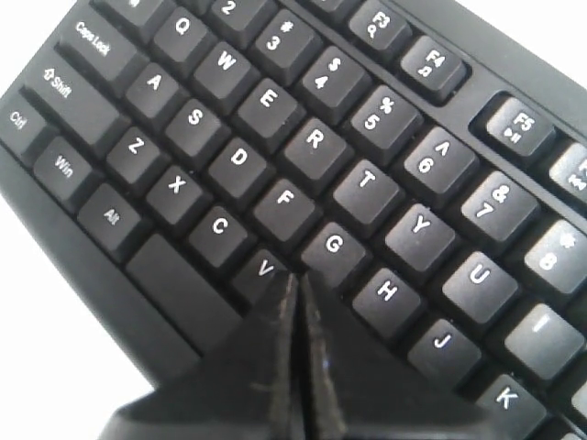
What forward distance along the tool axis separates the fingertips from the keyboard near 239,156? Around 3.1 centimeters
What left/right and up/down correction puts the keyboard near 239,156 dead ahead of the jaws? 1.7 centimeters left, then 3.9 centimeters up
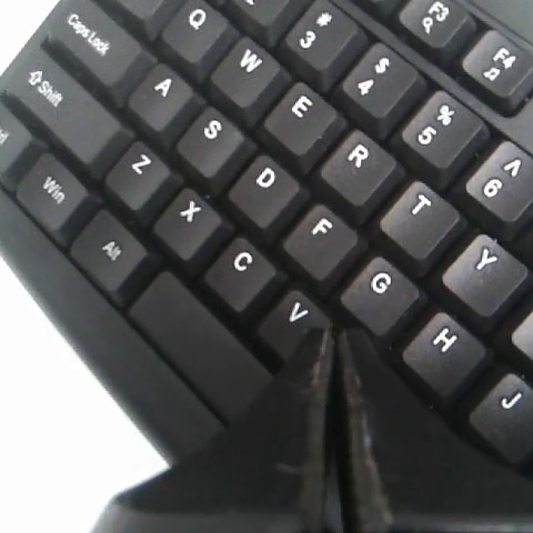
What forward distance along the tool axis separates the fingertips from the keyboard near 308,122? Around 3.5 centimeters
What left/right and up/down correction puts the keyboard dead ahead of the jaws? 0.6 centimeters left, then 5.5 centimeters up
